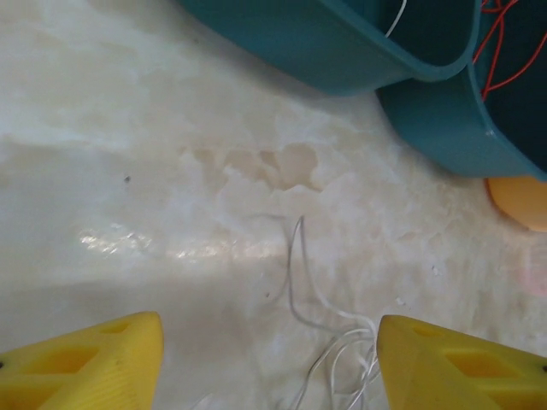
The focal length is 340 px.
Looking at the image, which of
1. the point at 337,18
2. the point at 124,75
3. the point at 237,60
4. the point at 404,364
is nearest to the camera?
the point at 404,364

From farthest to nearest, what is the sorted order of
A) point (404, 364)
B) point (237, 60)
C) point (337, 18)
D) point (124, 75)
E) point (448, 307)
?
point (448, 307) → point (237, 60) → point (124, 75) → point (337, 18) → point (404, 364)

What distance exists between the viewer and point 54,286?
121 mm

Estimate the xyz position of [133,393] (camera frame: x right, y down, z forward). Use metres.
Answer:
(-0.031, 0.042, 0.076)

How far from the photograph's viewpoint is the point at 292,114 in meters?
0.189

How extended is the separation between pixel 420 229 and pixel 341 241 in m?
0.086

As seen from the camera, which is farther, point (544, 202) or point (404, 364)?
point (544, 202)

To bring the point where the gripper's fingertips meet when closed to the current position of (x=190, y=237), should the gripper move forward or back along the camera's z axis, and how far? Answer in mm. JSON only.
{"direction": "forward", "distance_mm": 58}

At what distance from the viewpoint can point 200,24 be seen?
159 mm

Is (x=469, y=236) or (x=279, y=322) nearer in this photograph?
(x=279, y=322)

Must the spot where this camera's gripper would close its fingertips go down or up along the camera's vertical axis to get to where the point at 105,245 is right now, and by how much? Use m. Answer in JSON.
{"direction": "up", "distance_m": 0.019}

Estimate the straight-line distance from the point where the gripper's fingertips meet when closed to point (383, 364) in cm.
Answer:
3.2

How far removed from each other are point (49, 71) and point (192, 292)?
10.4cm

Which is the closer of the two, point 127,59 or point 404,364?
point 404,364

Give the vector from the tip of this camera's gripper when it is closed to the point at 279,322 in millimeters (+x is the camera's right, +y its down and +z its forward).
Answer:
(5, 26, 83)

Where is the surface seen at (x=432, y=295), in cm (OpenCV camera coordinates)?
(12.9, 6.8, 26.0)

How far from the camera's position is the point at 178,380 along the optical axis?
0.476 ft

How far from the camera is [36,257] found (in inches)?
4.67

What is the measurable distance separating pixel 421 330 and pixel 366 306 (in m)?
0.141

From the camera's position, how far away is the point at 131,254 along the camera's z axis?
13.7 centimetres

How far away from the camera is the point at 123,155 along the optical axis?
0.137 m

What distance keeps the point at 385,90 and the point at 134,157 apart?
0.552 feet

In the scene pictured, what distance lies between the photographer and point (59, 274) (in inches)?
4.82

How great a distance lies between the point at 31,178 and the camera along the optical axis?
119 mm

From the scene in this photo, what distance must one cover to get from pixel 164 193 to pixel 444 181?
233 mm

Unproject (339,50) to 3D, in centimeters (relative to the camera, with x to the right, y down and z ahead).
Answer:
(3.0, -6.5, 13.9)

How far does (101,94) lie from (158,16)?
46 millimetres
